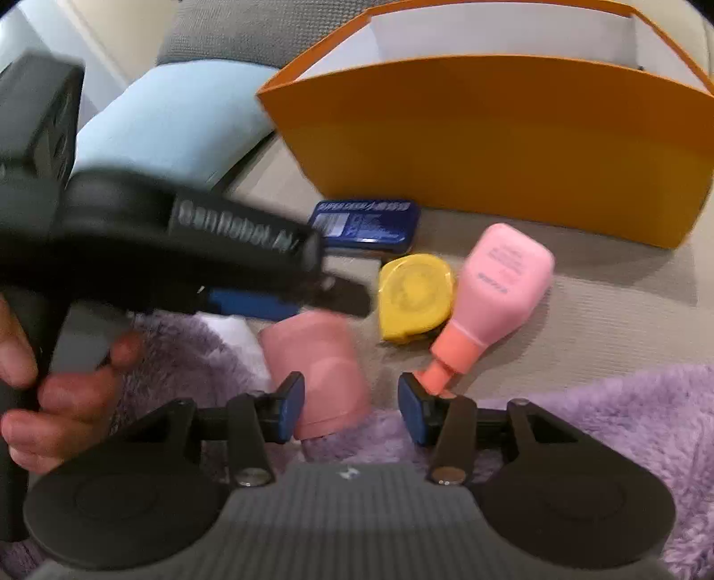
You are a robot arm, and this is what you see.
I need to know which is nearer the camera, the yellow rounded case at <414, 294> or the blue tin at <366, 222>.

the yellow rounded case

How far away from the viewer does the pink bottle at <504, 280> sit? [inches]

6.6 inches

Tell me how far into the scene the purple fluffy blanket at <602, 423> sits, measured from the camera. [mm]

132 millimeters

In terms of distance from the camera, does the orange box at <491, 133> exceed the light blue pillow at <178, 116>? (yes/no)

no

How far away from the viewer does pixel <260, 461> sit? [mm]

60 millimeters

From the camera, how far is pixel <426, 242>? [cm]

24.4 centimeters

